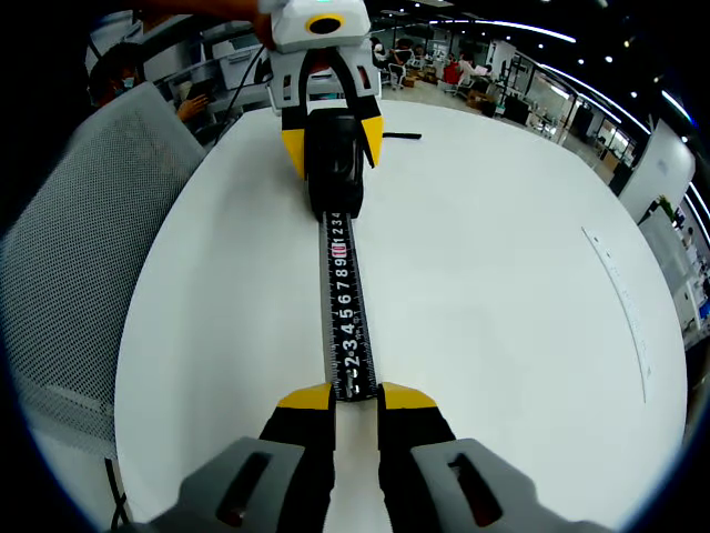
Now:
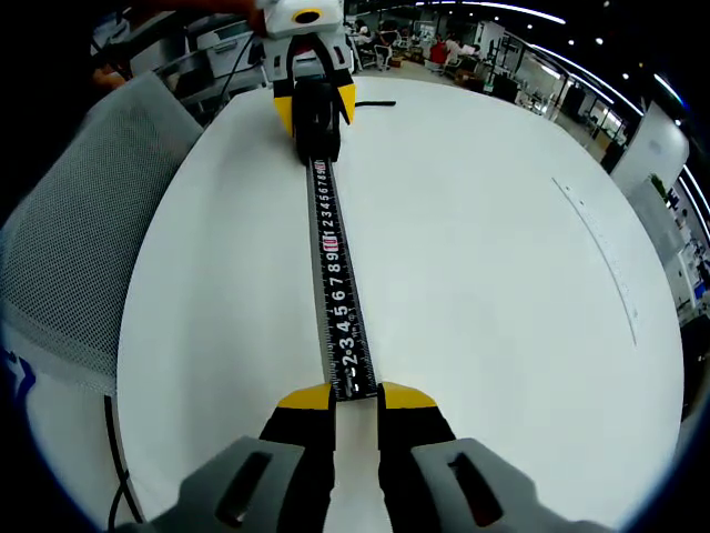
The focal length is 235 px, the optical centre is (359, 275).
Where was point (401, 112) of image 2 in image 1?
[421, 144]
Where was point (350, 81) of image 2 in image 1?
[376, 113]
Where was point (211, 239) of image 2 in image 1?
[210, 305]
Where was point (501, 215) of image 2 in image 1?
[533, 281]
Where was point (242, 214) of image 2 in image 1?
[245, 277]
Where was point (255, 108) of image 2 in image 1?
[264, 132]
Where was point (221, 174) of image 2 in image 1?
[221, 216]
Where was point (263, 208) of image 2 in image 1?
[270, 271]
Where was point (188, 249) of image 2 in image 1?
[184, 312]
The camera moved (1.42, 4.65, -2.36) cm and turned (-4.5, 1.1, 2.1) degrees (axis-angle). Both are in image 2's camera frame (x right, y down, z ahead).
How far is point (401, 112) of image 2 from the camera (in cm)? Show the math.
Same point in image 1: (421, 144)
Lens distortion: too large to triangulate
Depth ≈ 31.2 cm
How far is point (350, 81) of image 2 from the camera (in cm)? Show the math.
Same point in image 1: (376, 113)
Lens distortion: too large to triangulate
Depth ≈ 19.0 cm
